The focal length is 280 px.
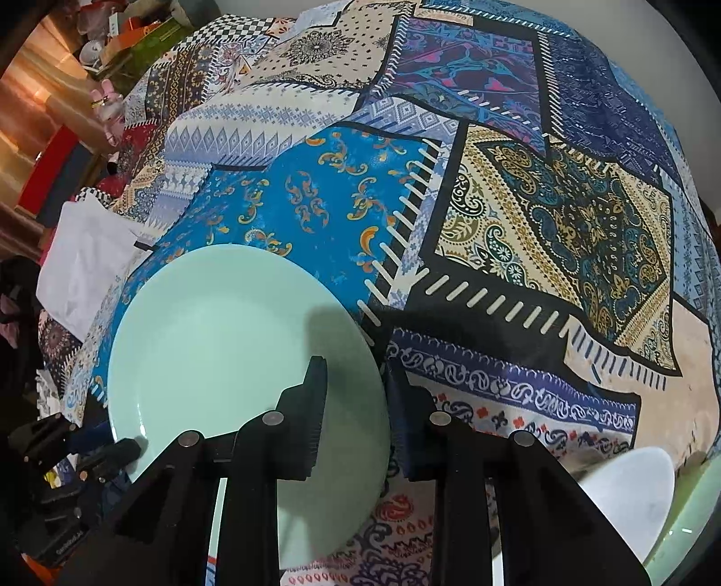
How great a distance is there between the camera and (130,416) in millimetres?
130

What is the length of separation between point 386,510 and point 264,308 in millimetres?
112

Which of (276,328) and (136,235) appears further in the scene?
(136,235)

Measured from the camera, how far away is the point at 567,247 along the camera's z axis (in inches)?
5.03

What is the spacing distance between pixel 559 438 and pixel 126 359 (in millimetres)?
251

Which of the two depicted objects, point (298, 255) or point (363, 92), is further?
point (363, 92)

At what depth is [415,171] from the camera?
0.145 m

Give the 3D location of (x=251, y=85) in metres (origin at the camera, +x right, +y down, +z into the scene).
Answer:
(-0.118, -0.249, 0.237)

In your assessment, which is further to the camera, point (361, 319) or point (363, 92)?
point (363, 92)

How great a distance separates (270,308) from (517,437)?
11.5 cm

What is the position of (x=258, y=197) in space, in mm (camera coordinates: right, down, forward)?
(-57, -62, 155)

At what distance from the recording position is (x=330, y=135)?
6.32 inches

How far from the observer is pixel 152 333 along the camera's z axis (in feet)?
0.459

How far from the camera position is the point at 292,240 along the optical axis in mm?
145

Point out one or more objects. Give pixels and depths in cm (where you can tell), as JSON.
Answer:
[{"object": "pale green plate", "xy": [225, 360], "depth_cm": 13.3}, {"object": "green dish", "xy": [694, 518]}]

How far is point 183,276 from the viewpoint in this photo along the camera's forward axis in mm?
137

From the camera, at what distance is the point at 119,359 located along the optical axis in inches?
5.30

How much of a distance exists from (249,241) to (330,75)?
0.801 feet
